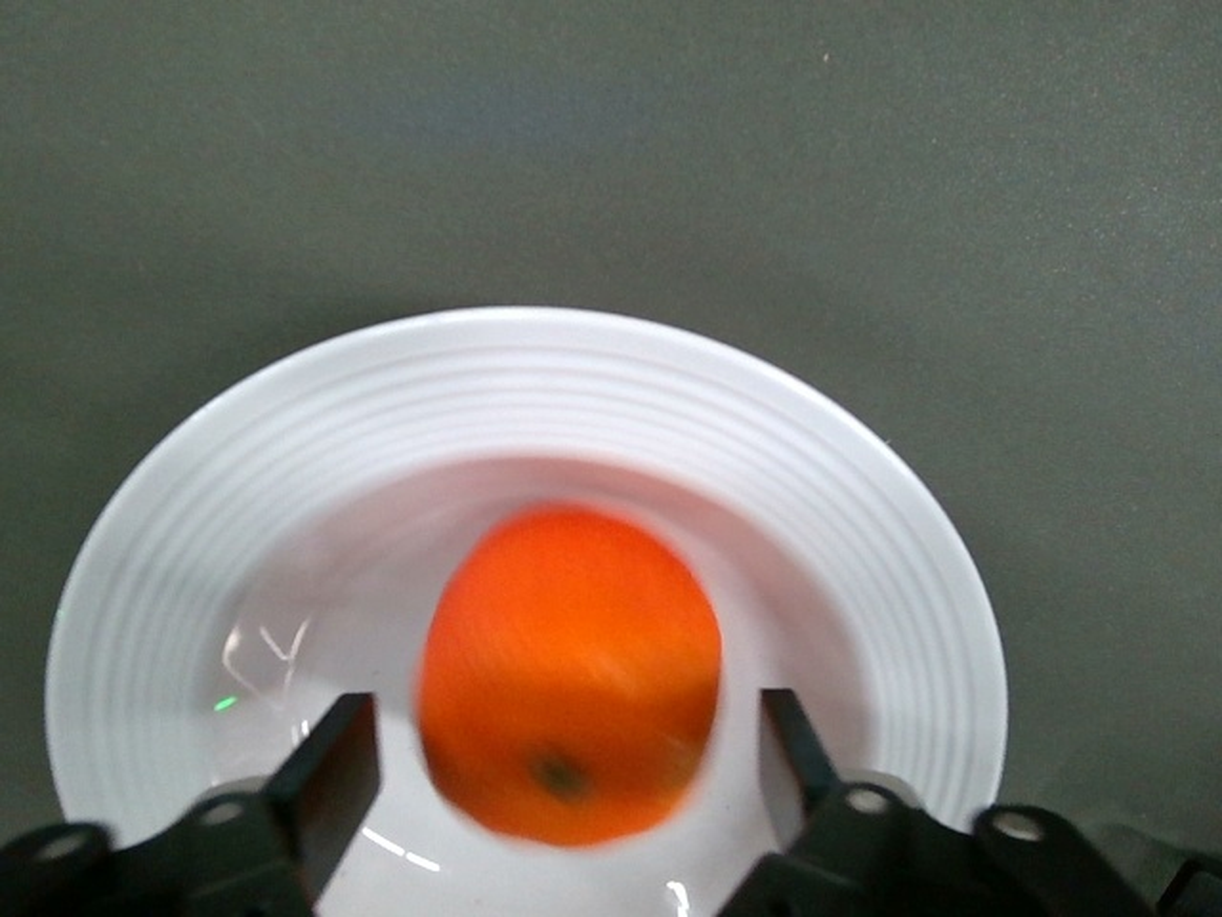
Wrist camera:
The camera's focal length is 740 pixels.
Q: Estimate the width of the orange at (569, 667): is it below 3 cm? Answer yes or no.
A: no
Q: In terms of the image's left and right, which way does the plate at (256, 577) go to reach the orange at (569, 667)?
A: right
